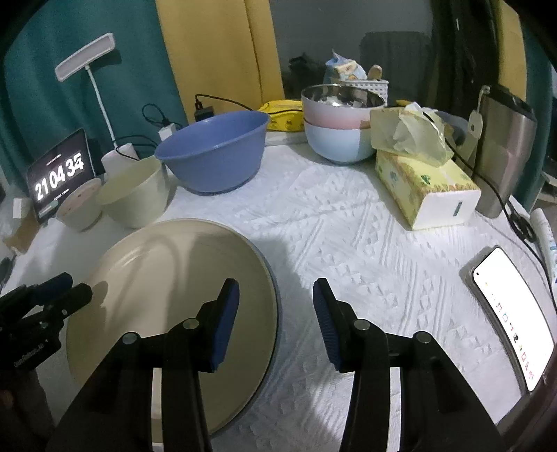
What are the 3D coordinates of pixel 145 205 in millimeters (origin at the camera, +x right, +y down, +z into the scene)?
(-167, -29, 239)

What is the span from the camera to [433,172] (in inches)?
6.70

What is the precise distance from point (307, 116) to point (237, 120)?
11.8 centimetres

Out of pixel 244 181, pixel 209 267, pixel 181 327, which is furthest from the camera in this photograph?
pixel 244 181

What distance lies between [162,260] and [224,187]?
0.133 metres

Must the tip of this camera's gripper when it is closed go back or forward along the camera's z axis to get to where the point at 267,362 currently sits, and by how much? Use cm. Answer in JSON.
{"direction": "back", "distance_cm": 4.0}

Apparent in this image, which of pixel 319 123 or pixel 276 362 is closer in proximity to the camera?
pixel 276 362

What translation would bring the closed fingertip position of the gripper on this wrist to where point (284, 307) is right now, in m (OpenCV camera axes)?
(0.006, 0.027, 0.033)

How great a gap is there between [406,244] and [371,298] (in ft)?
0.233

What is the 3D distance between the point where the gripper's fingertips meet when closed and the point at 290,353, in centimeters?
5.4

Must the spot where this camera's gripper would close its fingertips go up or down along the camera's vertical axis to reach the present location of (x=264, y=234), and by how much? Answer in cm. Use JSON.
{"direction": "up", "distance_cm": 2.9}

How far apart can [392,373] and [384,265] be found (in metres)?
0.095

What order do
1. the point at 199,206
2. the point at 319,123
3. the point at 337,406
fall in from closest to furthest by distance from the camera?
the point at 337,406
the point at 319,123
the point at 199,206

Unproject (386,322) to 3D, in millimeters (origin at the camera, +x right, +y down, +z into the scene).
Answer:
(84, 72, 135)

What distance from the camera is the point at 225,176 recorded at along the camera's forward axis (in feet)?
0.833

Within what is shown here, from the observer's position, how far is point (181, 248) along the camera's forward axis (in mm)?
179

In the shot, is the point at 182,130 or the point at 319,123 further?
the point at 182,130

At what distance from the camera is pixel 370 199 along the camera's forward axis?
0.775 ft

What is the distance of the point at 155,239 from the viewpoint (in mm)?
181

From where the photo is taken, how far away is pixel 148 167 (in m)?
0.292

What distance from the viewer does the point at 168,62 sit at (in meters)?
0.324

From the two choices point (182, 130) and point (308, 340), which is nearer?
point (308, 340)

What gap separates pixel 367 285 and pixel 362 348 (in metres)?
0.107

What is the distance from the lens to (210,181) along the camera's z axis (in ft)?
0.834

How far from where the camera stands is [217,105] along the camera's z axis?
394mm

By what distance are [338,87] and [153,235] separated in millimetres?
319

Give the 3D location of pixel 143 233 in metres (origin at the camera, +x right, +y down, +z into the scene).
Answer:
(-0.126, 0.006, 0.178)
